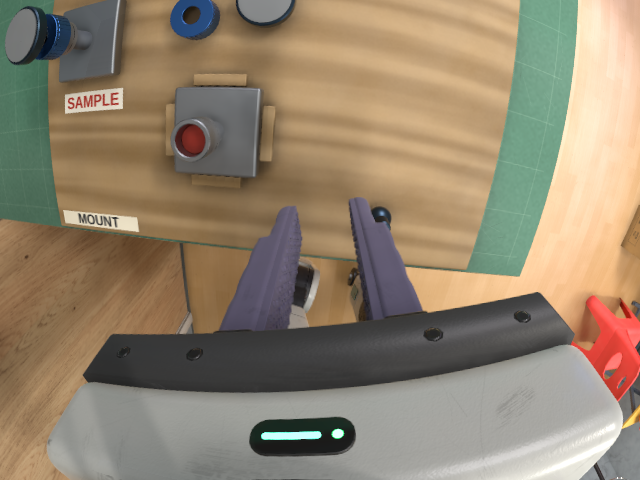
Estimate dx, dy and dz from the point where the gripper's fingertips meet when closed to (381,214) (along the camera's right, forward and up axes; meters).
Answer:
(0.049, 0.062, 0.008)

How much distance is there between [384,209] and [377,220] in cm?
1.5

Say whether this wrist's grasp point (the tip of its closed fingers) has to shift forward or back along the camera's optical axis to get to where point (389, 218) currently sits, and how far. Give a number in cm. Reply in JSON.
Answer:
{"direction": "forward", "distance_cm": 6.4}

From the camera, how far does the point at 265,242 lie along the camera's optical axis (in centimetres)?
15.7

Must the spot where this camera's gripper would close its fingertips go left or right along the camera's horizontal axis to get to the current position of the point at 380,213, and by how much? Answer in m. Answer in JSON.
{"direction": "right", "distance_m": 0.048}

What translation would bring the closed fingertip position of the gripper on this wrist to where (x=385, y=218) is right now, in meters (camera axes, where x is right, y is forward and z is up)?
(0.051, 0.057, 0.005)

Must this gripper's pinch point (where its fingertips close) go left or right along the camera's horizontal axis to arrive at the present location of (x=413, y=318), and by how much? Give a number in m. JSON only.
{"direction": "right", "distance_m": 0.020}

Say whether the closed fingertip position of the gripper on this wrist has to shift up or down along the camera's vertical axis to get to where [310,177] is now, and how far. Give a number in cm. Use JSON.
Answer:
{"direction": "up", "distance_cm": 4.0}

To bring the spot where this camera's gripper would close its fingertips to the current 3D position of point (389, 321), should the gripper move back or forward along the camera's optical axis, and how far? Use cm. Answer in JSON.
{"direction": "back", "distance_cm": 13.1}

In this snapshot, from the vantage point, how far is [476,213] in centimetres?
28.3

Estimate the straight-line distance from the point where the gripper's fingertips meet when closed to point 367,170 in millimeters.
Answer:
85

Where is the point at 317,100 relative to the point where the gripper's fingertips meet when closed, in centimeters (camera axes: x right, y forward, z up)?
(-0.5, 3.8, 9.9)

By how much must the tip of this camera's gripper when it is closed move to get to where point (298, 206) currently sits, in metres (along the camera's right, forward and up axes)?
(-0.022, 0.077, 0.016)

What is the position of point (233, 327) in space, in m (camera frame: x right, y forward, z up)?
(-0.028, 0.099, -0.028)

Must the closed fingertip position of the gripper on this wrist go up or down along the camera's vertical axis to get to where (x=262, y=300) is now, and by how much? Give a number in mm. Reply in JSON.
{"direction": "down", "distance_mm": 35}

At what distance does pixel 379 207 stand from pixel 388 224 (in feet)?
0.079

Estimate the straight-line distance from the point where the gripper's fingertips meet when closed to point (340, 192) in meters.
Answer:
0.077

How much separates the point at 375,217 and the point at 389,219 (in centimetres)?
1.3

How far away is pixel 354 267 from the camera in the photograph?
46.90 inches

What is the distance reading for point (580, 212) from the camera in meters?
1.159
